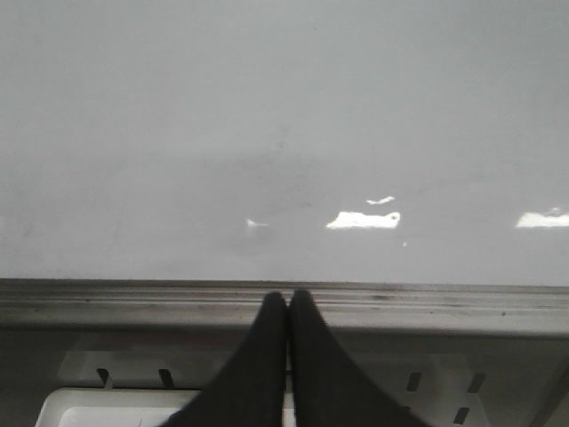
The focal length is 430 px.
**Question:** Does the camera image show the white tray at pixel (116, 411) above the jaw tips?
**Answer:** No.

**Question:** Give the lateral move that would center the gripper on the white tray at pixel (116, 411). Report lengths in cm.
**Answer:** It comes to 11.4 centimeters left.

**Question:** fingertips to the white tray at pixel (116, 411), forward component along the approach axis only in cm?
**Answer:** 13.0 centimeters more.

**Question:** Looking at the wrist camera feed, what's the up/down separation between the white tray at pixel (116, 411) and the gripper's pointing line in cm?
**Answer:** Approximately 16.2 centimeters down.

